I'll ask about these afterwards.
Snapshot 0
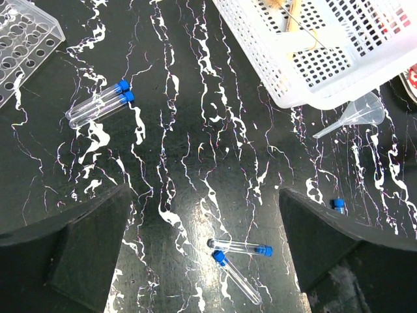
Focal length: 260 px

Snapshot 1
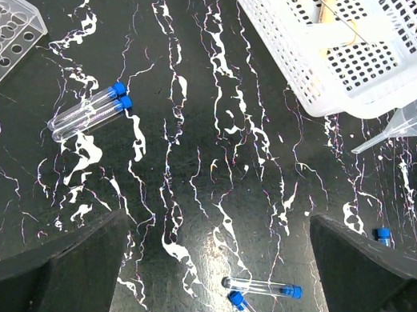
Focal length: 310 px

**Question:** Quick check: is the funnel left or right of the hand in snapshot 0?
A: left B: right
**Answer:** B

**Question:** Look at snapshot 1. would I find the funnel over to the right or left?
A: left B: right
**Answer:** B

